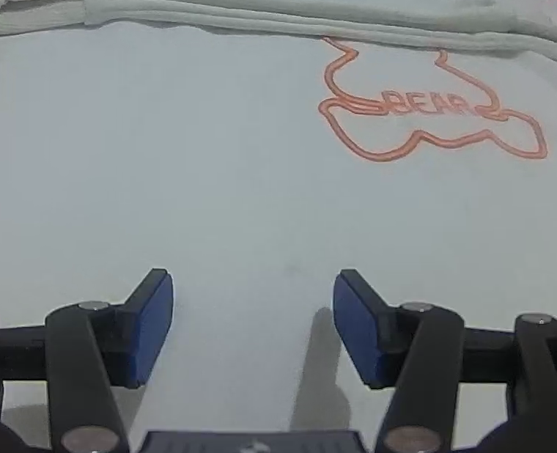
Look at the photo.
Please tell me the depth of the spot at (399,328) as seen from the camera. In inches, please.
4.4 in
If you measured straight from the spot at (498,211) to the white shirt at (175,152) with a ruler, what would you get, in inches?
5.8 in
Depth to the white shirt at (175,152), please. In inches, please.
8.7 in
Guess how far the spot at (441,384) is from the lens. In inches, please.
3.2 in
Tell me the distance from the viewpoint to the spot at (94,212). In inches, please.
7.5 in
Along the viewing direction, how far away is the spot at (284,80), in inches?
10.7 in
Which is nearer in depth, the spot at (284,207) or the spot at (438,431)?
The spot at (438,431)
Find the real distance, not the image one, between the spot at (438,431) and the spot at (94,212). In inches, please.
6.0 in
